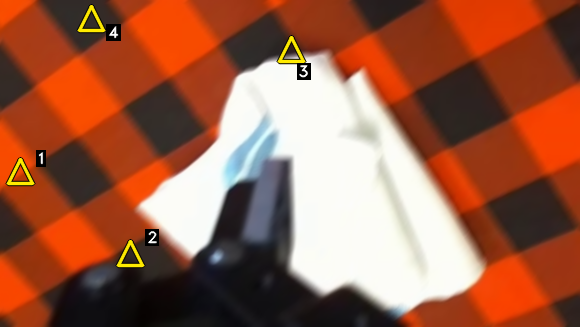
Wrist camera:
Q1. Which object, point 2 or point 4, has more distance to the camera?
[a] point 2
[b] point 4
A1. [a]

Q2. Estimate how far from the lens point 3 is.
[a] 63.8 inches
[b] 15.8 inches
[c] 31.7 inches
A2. [b]

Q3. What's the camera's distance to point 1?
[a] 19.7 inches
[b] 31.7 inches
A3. [a]

